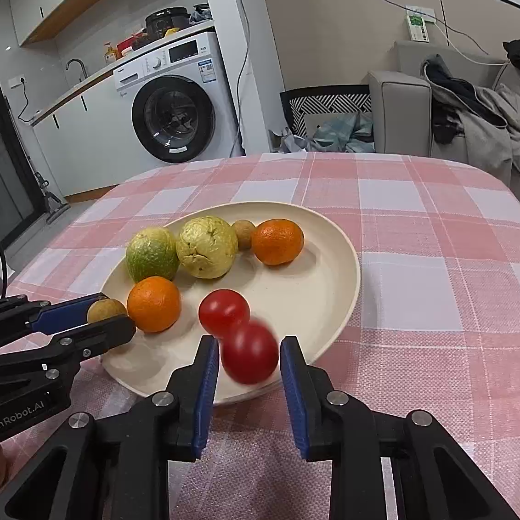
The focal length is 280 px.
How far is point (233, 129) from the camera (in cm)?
121.8
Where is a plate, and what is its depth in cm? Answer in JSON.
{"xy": [308, 298], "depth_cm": 19.0}
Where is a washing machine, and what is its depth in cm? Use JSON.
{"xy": [175, 91], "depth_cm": 109.8}
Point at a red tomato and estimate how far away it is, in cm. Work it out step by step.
Position in the image: (223, 308)
Edge pixels: (202, 324), (243, 297)
Size in pixels = √((243 − 202)² + (324 − 297)²) = 49 px
Real size ≈ 3.0 cm
Distance from the camera = focal length × real size / size in pixels = 280 × 3.0 / 49 = 17.1 cm
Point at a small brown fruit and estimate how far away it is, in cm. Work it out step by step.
Position in the image: (244, 228)
Edge pixels: (242, 219), (250, 248)
Size in pixels = √((250 − 242)² + (248 − 219)²) = 30 px
Real size ≈ 2.6 cm
Distance from the camera = focal length × real size / size in pixels = 280 × 2.6 / 30 = 24.3 cm
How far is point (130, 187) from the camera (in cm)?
48.4
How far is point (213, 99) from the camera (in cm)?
110.9
